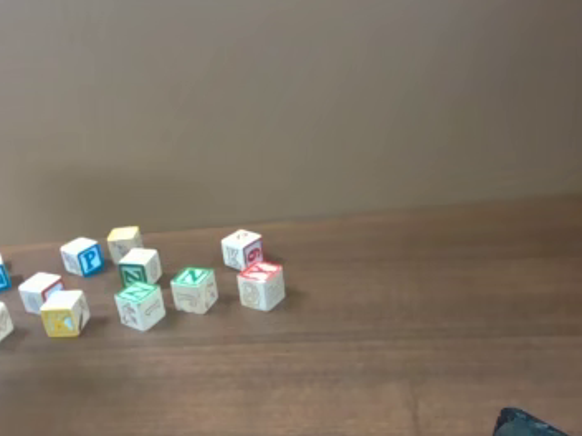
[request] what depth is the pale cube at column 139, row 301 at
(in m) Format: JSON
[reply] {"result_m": 0.458}
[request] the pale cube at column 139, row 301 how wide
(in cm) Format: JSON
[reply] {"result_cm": 3.8}
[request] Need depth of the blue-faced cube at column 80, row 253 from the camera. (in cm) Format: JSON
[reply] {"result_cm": 56.5}
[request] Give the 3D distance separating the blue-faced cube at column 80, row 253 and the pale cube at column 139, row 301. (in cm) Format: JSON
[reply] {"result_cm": 14.0}
